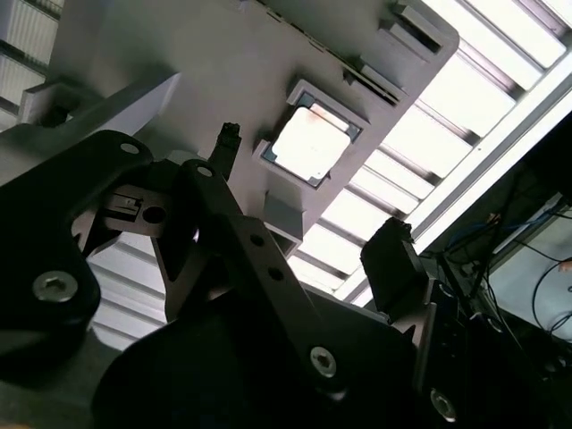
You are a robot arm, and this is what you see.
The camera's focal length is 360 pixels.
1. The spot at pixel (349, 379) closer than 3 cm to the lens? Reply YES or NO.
NO
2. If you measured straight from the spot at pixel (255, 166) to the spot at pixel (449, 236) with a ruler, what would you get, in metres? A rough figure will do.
1.26 m
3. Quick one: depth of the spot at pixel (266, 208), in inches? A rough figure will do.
10 in
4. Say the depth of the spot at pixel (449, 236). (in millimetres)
1338 mm
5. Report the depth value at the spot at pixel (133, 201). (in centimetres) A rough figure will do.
10 cm
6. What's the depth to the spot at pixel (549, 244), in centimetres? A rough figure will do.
117 cm
